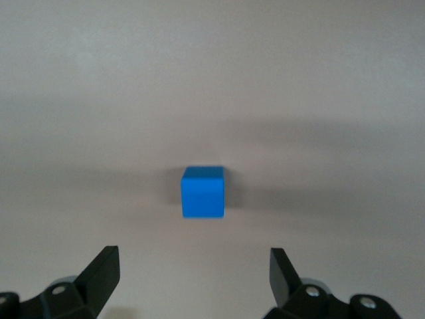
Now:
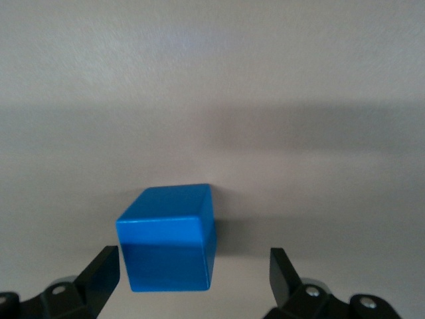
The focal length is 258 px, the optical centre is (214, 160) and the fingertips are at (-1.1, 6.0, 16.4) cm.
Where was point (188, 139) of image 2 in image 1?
[214, 138]
